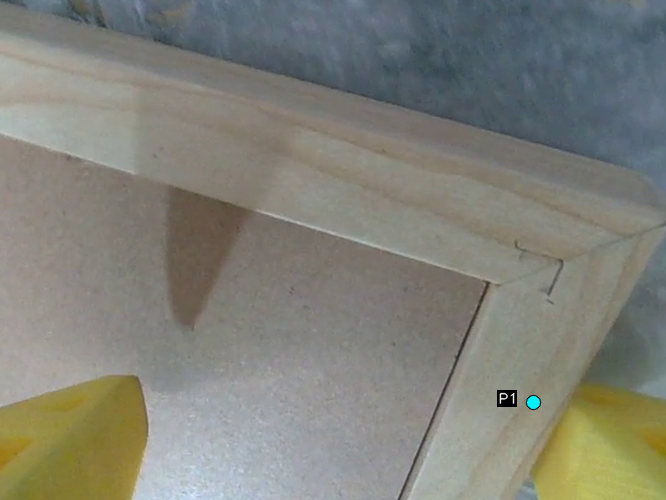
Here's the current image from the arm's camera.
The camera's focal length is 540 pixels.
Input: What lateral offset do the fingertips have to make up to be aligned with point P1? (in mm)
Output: right 29
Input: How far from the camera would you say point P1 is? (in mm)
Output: 78
